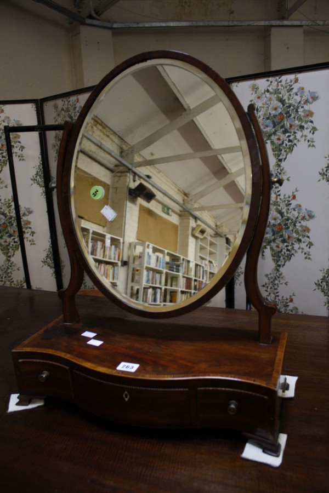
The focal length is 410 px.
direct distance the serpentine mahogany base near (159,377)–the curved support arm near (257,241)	25.7 centimeters
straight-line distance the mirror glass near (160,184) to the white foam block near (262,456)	44.0 centimeters
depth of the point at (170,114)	70.7 centimeters
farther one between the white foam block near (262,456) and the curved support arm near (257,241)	the curved support arm
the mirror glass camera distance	70.7 centimeters
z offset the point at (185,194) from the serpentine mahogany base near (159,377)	9.9 centimeters
